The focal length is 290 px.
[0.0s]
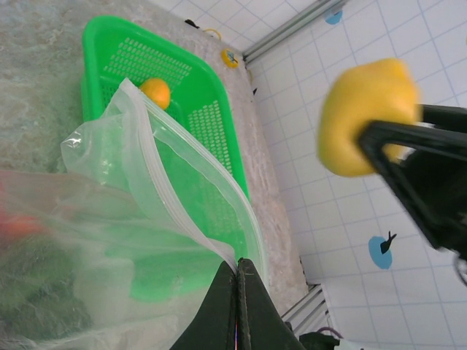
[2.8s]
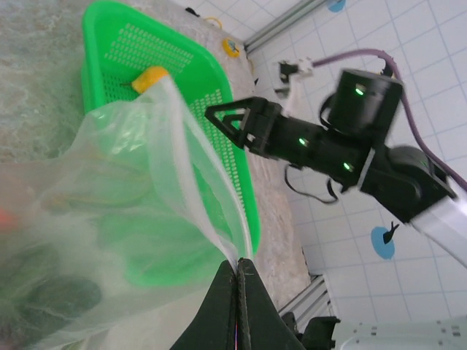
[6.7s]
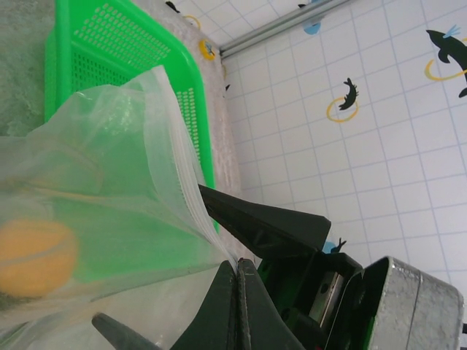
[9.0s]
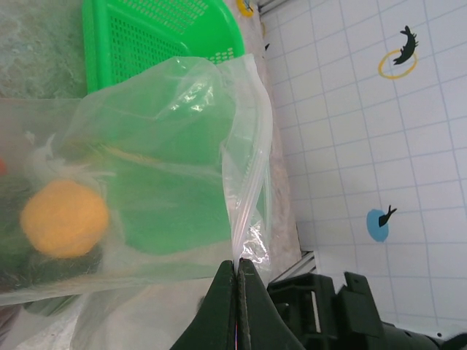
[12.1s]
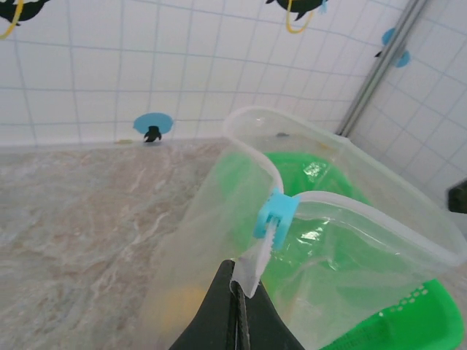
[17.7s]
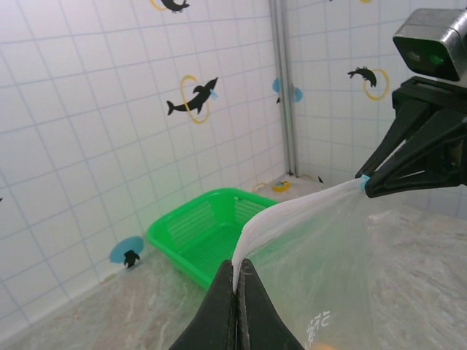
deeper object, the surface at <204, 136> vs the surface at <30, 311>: The surface at <204, 136>
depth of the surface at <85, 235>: 63.5 centimeters
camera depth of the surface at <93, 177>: 62.3 centimeters
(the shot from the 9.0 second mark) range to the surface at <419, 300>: 67.8 centimeters
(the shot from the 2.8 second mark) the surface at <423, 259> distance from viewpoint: 66.6 centimeters
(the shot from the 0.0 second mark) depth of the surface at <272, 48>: 87.9 centimeters
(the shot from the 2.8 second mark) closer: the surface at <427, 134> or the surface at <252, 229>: The surface at <252, 229>
